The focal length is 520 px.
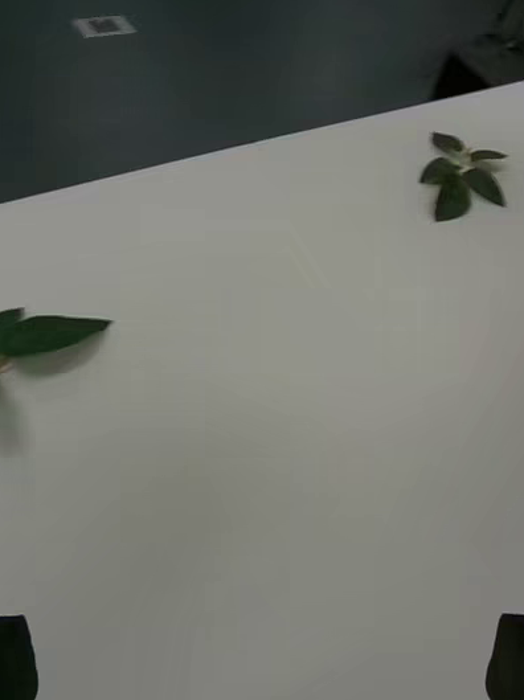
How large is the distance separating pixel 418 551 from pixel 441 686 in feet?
0.243

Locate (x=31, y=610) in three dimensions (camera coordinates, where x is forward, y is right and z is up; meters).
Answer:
(0.267, -0.122, -0.138)

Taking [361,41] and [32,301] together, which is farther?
[361,41]

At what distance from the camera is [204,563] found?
0.295 meters

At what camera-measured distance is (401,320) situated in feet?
1.426

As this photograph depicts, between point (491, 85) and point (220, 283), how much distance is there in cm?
207.7

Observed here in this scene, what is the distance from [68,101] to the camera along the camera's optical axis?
1922mm

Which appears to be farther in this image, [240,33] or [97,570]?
[240,33]

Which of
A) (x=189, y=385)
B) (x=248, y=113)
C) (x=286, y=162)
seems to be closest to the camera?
(x=189, y=385)

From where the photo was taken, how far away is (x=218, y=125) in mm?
2005

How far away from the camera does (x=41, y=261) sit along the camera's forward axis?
0.410m

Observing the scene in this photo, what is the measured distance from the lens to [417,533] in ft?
1.071

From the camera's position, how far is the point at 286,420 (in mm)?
361

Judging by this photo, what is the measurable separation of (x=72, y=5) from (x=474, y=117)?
2317 mm

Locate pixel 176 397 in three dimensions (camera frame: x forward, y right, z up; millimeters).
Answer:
(357, -59, -33)

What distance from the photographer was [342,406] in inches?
14.75

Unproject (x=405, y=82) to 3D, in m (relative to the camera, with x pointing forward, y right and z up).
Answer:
(2.450, 0.668, 1.244)

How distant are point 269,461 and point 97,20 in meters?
2.541

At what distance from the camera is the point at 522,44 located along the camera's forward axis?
2.304 meters

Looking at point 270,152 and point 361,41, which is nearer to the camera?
point 270,152

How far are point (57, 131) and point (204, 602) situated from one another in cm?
190.3

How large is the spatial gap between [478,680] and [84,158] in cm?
184.9

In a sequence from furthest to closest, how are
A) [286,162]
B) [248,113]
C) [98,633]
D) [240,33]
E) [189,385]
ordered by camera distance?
1. [240,33]
2. [248,113]
3. [286,162]
4. [189,385]
5. [98,633]
